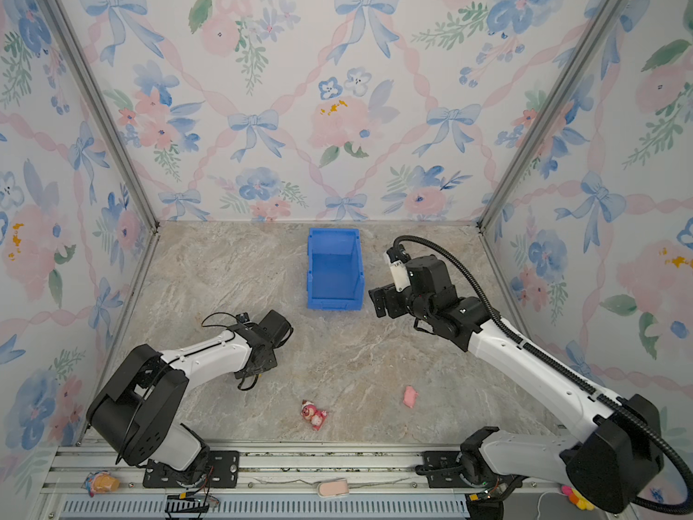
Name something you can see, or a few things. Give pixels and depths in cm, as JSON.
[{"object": "small orange toy figure", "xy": [101, 481], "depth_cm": 71.4}, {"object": "blue plastic bin", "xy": [329, 249], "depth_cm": 110.9}, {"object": "small pink eraser block", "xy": [410, 395], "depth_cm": 83.7}, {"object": "pink oblong object on rail", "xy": [333, 488], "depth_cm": 71.3}, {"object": "small red pink toy", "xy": [317, 417], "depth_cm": 79.5}]
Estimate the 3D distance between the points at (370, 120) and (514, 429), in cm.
85.7
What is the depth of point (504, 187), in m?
1.105
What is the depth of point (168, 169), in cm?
109.5
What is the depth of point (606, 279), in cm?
76.9
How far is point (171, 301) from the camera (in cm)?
103.1
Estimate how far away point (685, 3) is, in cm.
61.2
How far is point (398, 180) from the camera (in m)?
1.125
